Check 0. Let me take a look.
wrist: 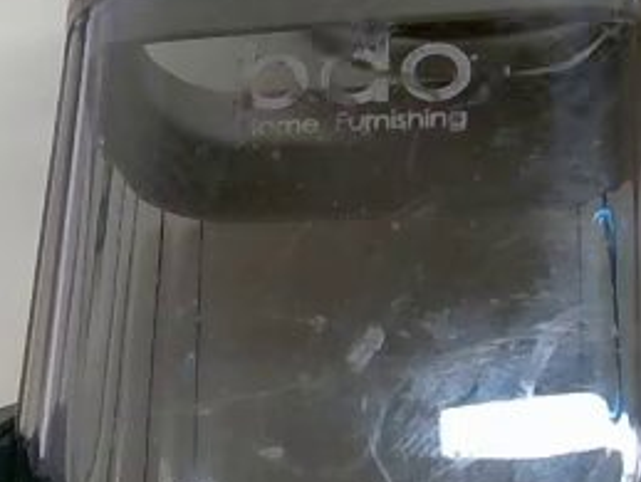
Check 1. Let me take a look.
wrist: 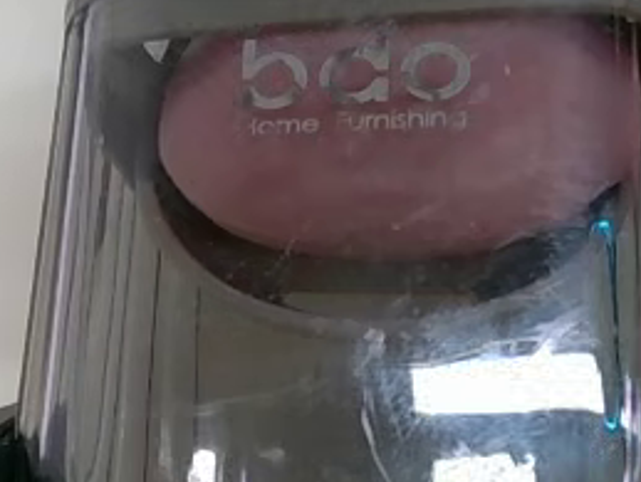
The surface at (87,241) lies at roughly 9.5 centimeters from the camera.
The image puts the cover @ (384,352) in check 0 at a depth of 8.7 centimeters.
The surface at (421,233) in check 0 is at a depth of 9.1 centimeters.
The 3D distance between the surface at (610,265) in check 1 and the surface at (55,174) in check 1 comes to 5.5 centimeters.
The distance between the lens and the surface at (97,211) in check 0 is 9.7 centimeters.
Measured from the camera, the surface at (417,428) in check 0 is 8.4 centimeters away.
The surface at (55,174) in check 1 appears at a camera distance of 10.1 centimeters.
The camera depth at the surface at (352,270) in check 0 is 9.0 centimeters.
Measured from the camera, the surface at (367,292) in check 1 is 8.8 centimeters away.
